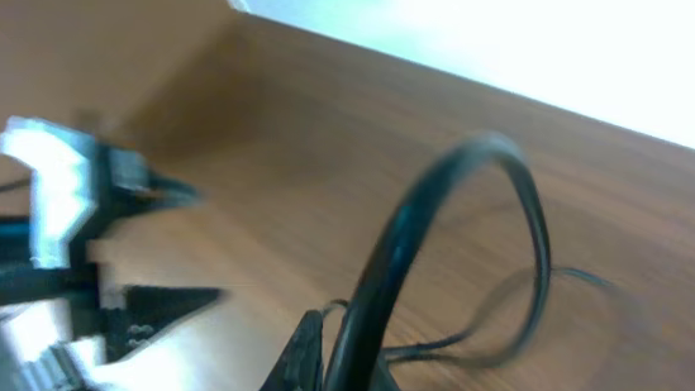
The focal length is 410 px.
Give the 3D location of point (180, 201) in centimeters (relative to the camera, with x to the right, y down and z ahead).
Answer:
(-14.0, 0.5, 34.0)

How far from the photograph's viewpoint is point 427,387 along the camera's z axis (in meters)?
0.473

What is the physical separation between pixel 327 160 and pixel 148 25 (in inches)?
21.33

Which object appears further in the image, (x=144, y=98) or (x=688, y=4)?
(x=144, y=98)

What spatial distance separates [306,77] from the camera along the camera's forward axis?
0.812m

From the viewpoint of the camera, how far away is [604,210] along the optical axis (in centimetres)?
52.5

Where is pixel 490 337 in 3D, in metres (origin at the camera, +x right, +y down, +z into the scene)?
(0.166, 0.164, 0.483)

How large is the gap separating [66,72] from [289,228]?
1.896 feet

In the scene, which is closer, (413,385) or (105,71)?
(413,385)

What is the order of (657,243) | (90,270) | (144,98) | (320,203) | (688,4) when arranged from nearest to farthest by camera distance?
(90,270) < (688,4) < (657,243) < (320,203) < (144,98)

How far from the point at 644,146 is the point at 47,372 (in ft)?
2.957

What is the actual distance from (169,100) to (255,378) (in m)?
0.646

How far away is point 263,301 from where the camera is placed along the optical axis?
583 millimetres

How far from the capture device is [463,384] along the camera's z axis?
465mm

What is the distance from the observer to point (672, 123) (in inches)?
20.74

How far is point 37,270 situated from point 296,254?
385mm

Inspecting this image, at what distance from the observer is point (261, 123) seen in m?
0.778

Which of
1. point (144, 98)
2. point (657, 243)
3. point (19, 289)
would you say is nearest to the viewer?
point (19, 289)

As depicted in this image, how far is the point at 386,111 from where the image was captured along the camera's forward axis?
0.709 meters

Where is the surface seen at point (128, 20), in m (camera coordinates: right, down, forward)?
(-0.461, -0.368, 0.839)

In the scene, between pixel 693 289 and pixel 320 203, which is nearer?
pixel 693 289

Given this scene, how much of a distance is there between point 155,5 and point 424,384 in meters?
0.897

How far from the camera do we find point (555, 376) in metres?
0.447
